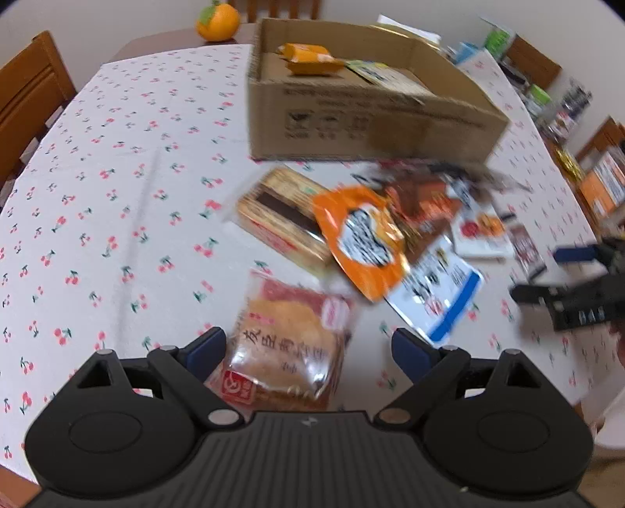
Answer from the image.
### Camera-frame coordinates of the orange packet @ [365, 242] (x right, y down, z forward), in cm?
[3.7, -1.3, 18.8]

